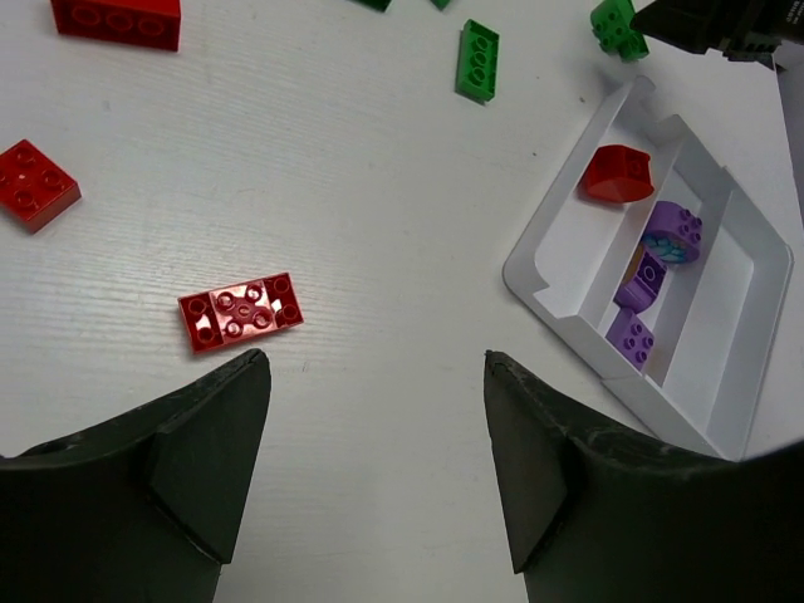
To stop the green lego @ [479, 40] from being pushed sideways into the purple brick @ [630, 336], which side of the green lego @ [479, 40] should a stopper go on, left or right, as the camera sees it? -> right
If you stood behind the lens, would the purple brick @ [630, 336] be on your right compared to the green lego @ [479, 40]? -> yes
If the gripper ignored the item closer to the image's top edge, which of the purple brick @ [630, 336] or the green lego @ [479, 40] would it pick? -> the purple brick
